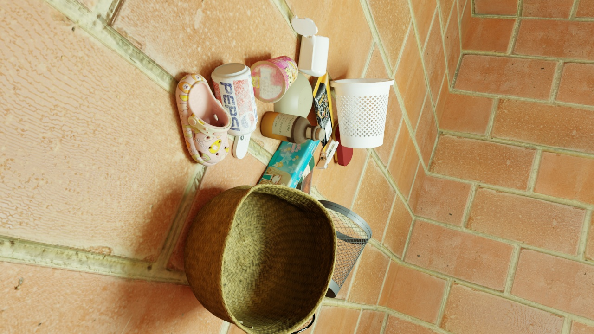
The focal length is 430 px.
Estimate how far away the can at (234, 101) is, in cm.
88.1
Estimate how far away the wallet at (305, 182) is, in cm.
131.9
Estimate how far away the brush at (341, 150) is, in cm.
148.5
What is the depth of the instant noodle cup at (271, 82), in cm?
99.0
